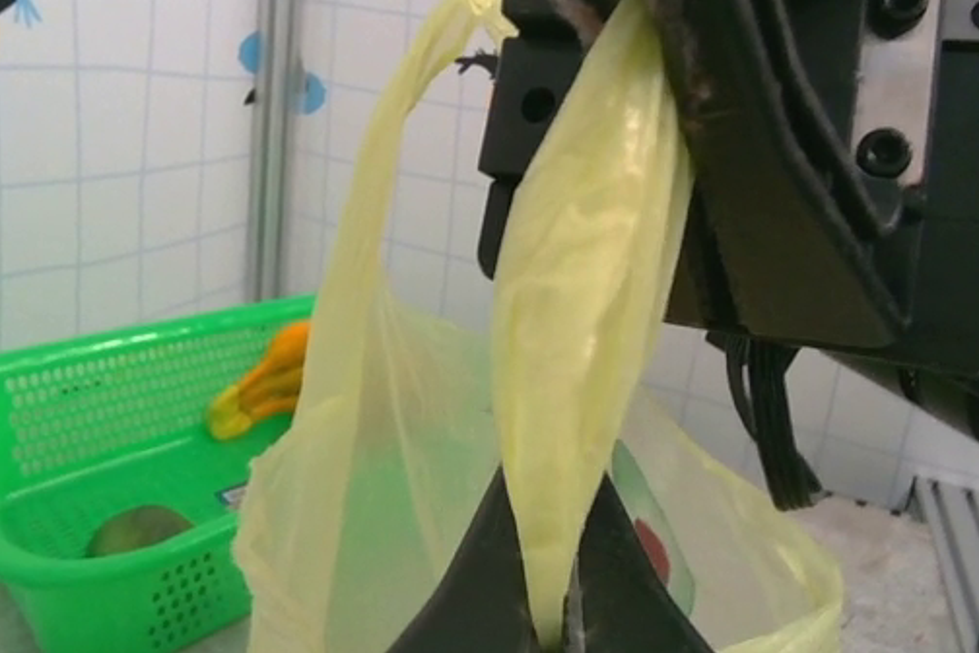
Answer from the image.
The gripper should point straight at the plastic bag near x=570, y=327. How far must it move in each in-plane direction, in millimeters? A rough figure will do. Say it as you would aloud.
right by two millimetres, up by thirty millimetres
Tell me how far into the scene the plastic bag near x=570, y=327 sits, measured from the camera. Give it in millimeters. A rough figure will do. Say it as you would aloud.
seventy-two millimetres
